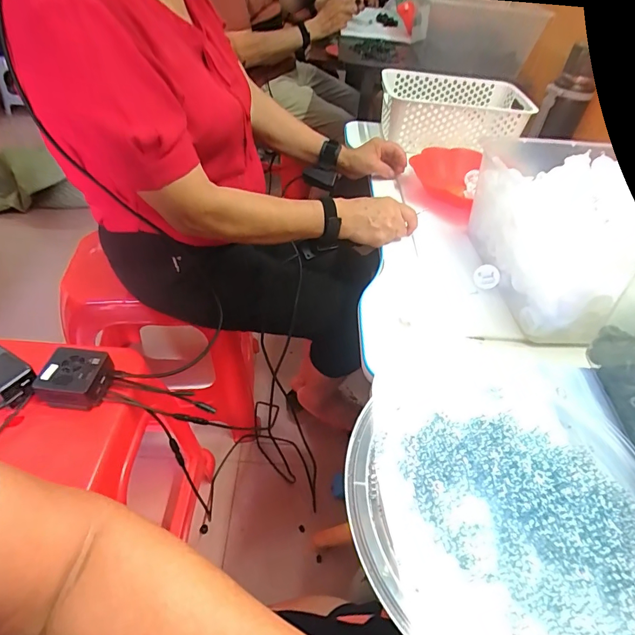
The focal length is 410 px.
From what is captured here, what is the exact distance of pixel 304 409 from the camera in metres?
1.122

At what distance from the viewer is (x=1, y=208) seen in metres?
1.971

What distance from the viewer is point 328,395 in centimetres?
104.1

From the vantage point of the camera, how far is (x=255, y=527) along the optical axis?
0.965 m

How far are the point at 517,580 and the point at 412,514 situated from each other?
0.075 meters

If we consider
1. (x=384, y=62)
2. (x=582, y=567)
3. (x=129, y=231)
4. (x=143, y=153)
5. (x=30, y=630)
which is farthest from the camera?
(x=384, y=62)

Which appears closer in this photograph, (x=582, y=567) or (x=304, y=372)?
(x=582, y=567)

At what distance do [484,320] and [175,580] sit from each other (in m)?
0.447

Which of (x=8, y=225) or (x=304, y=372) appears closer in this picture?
(x=304, y=372)

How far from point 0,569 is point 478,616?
0.888ft

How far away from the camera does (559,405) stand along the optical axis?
374 millimetres

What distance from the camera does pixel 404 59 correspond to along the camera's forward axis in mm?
1028

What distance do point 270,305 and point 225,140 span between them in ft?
0.893

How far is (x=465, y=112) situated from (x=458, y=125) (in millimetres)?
28

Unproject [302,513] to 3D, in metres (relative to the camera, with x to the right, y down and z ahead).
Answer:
(-0.035, 0.463, 0.973)

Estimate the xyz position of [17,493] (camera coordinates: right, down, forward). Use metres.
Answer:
(-0.162, 0.095, 0.222)

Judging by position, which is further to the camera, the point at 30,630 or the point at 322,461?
the point at 322,461

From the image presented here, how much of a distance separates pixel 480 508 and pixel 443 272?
35.7cm

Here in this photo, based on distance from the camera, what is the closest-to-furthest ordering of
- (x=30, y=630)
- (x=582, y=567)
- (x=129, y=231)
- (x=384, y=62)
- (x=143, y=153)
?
1. (x=30, y=630)
2. (x=582, y=567)
3. (x=143, y=153)
4. (x=129, y=231)
5. (x=384, y=62)

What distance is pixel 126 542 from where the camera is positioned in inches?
9.93

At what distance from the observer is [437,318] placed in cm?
53.9

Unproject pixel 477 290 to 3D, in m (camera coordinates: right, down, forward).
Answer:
(0.221, -0.038, 0.569)

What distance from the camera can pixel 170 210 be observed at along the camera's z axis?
0.524 metres
